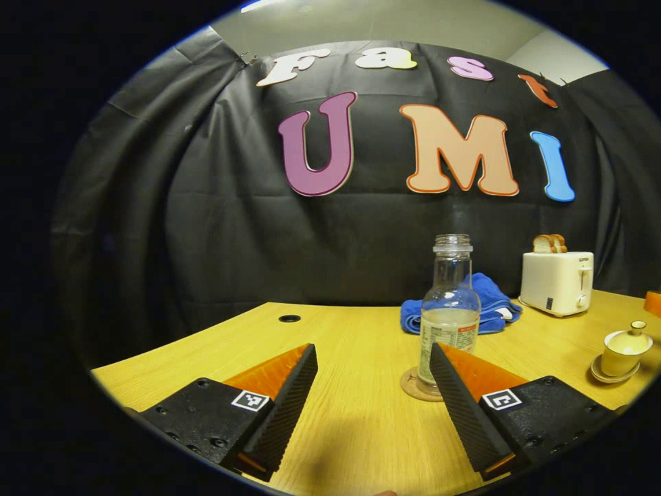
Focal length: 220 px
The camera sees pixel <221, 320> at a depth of 61.0 cm.
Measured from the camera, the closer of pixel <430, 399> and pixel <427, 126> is pixel <430, 399>.
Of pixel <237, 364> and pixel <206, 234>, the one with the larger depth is pixel <206, 234>.
